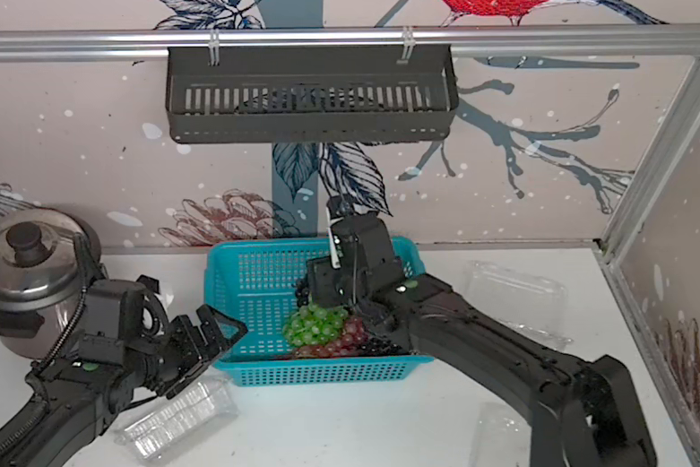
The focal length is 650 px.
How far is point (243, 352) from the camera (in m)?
1.086
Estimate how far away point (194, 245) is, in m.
1.291
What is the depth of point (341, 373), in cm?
100.0
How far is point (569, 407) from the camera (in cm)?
53.9
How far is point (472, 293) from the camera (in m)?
1.170
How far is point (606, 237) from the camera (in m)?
1.251
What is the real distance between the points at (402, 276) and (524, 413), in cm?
23.5
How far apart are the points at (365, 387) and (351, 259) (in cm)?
31.3
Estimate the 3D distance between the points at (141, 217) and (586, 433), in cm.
90.3
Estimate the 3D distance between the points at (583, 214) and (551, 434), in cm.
81.6
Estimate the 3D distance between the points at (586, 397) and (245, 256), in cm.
64.0
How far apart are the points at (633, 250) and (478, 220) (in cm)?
30.0
